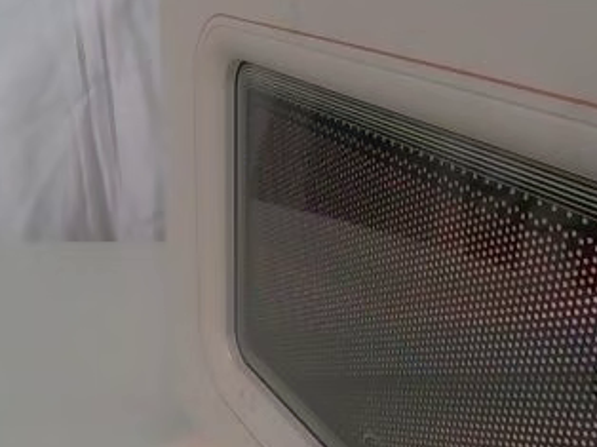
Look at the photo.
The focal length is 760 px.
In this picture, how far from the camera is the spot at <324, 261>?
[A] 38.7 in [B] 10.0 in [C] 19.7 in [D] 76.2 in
[B] 10.0 in
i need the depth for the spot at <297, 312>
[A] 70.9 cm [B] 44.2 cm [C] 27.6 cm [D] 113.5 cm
[C] 27.6 cm
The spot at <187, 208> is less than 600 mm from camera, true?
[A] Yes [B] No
[A] Yes
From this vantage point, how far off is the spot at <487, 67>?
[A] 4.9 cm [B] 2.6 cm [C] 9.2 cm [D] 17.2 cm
[D] 17.2 cm
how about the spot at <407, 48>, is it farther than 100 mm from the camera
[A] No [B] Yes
[B] Yes
